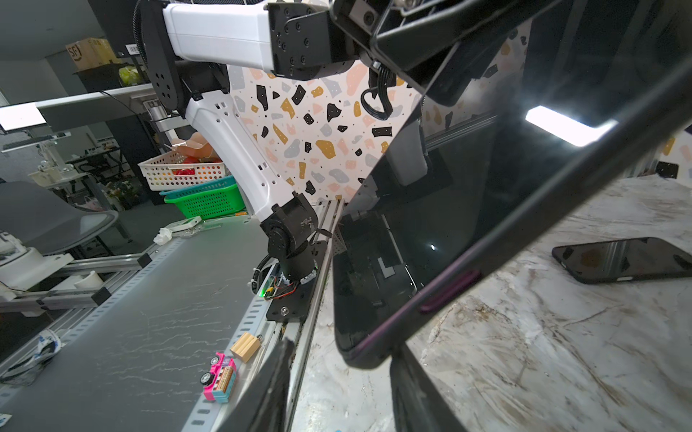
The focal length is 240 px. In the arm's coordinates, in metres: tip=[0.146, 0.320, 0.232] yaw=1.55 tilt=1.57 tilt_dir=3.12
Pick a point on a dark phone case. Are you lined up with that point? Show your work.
Dark phone case: at (597, 281)
Spot straight below the gripper: below the picture
Error right in the picture ~ 0.338 m
Error up in the picture ~ 0.199 m
Picture right, in the arm's axes = (cos(yaw), sin(yaw)) = (cos(1.55), sin(1.55)) = (0.021, 1.000)
Picture up, in the arm's axes = (-sin(yaw), cos(yaw)) = (-1.000, 0.021)
Move = error right * picture right + error up * picture up = 0.338 * (0.021, 1.000) + 0.199 * (-1.000, 0.021) = (-0.192, 0.342) m
Target = tip + move = (0.146, 0.320) + (-0.192, 0.342) = (-0.046, 0.662) m
Length of the move = sqrt((-0.192)**2 + 0.342**2) = 0.392 m
Lined up (within 0.02 m)? 0.392 >= 0.02, so no
